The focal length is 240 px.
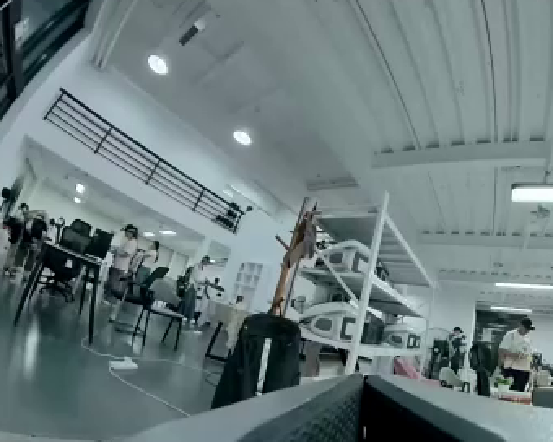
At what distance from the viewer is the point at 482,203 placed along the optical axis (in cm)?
226.9

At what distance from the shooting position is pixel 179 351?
2900 mm

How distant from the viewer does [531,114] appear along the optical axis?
1163 mm

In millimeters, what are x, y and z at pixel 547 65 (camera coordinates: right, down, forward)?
(1601, -1139, 844)

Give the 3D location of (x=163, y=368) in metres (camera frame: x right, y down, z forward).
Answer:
(-1.187, 1.365, 2.192)

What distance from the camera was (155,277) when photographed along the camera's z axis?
3326 mm

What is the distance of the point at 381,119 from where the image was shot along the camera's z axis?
200.8cm

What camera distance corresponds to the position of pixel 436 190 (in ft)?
8.088

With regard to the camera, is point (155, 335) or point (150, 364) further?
point (155, 335)

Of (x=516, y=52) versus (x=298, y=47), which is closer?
(x=516, y=52)

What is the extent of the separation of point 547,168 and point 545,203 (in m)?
0.531

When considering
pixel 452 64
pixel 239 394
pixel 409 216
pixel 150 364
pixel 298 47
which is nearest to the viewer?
pixel 239 394

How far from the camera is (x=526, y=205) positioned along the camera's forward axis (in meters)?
1.866

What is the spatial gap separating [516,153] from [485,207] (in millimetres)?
1157

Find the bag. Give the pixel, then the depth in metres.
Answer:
(262, 356), 0.972 metres

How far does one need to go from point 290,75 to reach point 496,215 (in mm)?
2874

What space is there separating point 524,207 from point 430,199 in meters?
1.188

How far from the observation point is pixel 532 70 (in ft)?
3.076
